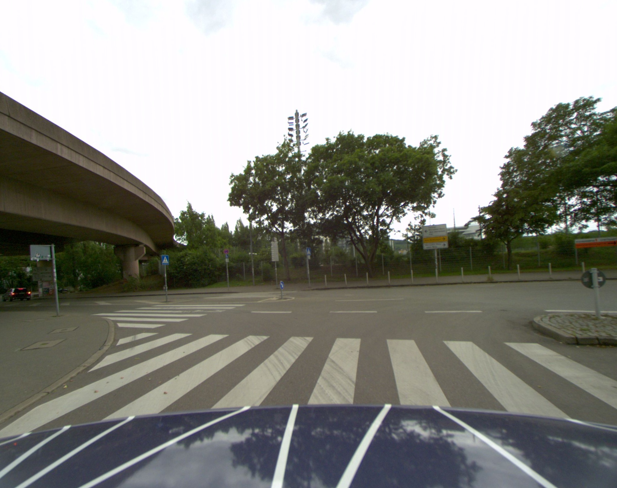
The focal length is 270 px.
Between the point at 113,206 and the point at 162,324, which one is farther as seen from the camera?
the point at 113,206

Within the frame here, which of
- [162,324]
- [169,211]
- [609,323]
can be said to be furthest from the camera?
[169,211]

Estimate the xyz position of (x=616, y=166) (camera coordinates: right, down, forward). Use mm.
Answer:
(18821, -4621, 18161)

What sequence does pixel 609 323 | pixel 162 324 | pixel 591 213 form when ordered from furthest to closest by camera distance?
1. pixel 591 213
2. pixel 162 324
3. pixel 609 323

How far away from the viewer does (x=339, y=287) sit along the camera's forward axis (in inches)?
793

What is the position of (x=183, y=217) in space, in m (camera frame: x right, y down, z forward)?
(-30.25, -6.14, 65.37)

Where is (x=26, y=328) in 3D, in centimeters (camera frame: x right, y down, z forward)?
(-957, 285, 862)

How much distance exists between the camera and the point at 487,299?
11850 mm

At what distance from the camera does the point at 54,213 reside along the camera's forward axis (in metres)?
17.6

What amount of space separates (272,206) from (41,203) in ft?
61.5

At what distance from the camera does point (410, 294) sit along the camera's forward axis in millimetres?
14593

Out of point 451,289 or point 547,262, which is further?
point 547,262

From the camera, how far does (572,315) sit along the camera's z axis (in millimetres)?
7752

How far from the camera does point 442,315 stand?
851 centimetres

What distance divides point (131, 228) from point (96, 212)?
35.2 feet

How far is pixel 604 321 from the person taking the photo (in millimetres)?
6078

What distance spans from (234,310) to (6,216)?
14642 mm

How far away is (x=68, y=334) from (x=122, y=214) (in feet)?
76.7

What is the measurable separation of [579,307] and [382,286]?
10.6 metres

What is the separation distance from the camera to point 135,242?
117 feet

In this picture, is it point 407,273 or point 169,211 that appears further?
point 169,211

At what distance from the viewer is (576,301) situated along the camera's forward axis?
33.2 ft

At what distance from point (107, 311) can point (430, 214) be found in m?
29.1
